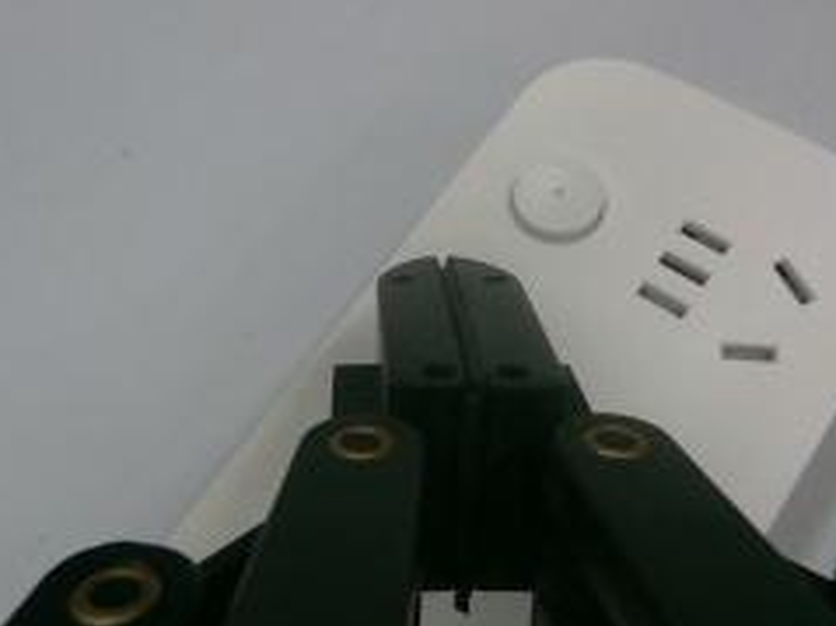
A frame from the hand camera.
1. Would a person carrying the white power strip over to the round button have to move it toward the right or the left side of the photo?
left
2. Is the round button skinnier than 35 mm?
yes
